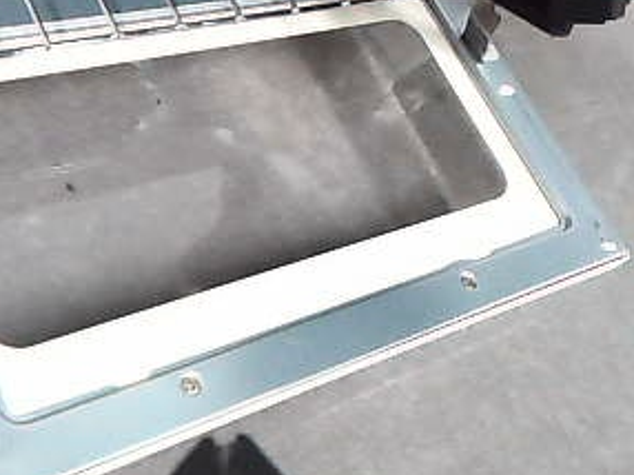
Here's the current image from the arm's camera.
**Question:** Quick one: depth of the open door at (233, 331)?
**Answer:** ~31.5 cm

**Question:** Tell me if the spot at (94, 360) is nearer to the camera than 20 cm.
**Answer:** no

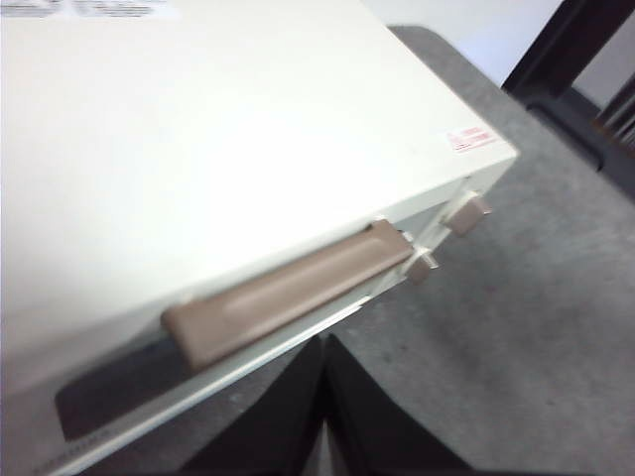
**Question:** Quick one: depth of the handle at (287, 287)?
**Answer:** ~20.8 cm

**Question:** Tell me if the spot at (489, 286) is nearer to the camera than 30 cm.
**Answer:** no

